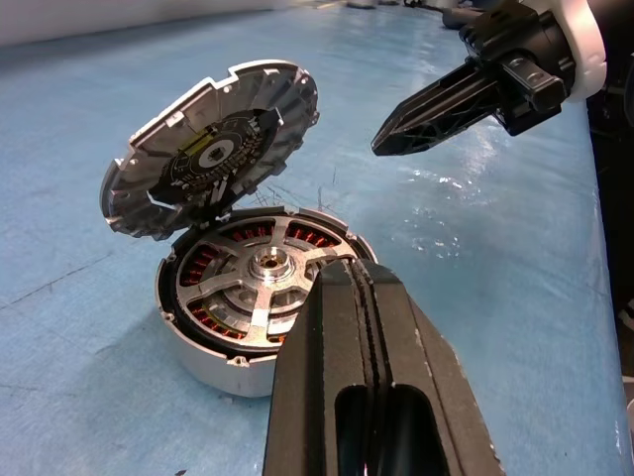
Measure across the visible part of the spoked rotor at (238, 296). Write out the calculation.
Physical size ≈ 9.4 cm
Edge pixels: (184, 365), (308, 209)
Size in pixels = √((308 - 184)² + (365 - 209)²) = 199 px
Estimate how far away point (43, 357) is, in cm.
16.6
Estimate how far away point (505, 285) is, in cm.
22.0
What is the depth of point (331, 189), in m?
0.28
